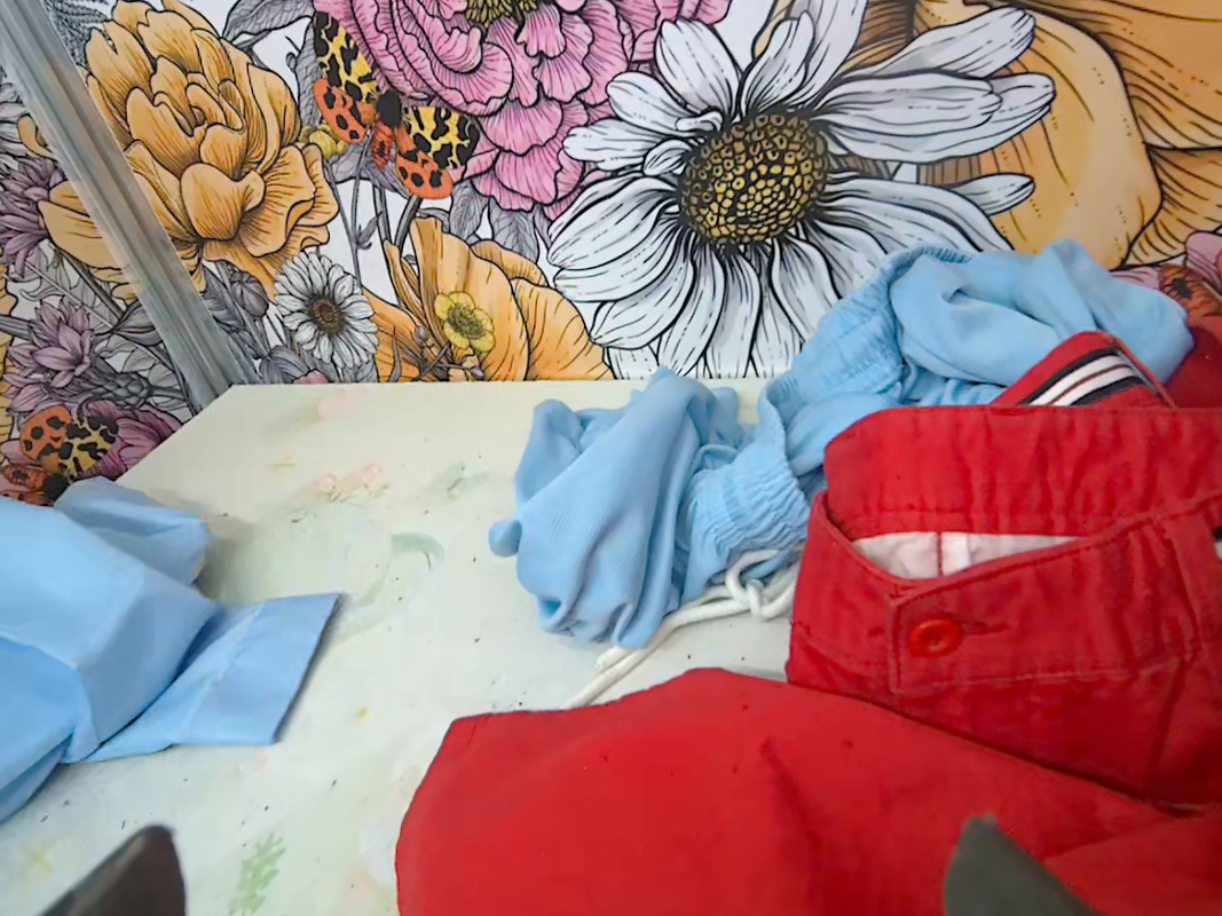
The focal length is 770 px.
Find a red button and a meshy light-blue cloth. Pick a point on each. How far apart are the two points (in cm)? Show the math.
Red button: pixel (931, 637), depth ≈ 23.9 cm
Meshy light-blue cloth: pixel (656, 489), depth ≈ 38.5 cm
Offset in the image plane ≈ 7.5 cm
Depth offset = 38.5 - 23.9 = 14.6 cm
Distance = √(offset in the image plane² + depth offset²) = √(7.5² + 14.6²) = 16.4 cm
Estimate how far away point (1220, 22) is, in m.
0.371
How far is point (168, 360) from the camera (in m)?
0.855
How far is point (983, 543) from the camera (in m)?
0.251
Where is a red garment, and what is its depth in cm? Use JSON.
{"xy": [671, 861], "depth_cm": 23.1}
